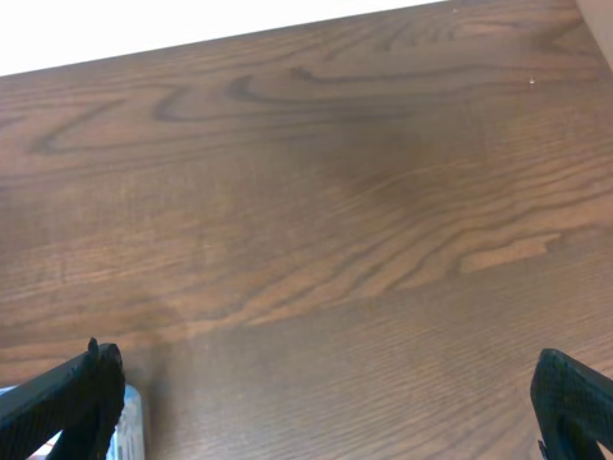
Tell me the distance from the viewpoint to the spot at pixel column 148, row 265. -> 42.9 cm
How much extra depth does the spot at pixel column 364, row 51 have over the spot at pixel column 589, row 260? -> 8.6 cm
Please report the distance between the lens and the spot at pixel column 539, row 36. -> 51.5 cm
What's the as-the-crow-flies distance from the spot at pixel column 148, row 265 to the spot at pixel column 236, row 382? -> 14.8 cm
How far is the spot at pixel column 63, row 78 from where the picture was taken? -> 49.9 cm
what is distance between the spot at pixel column 10, row 382 and the spot at pixel column 589, row 260 -> 58.6 cm
For this image, determine the depth of the spot at pixel column 10, row 382. -> 39.6 cm
Could you work out the distance between the spot at pixel column 539, row 36 and the spot at pixel column 63, row 78? -> 59.2 cm
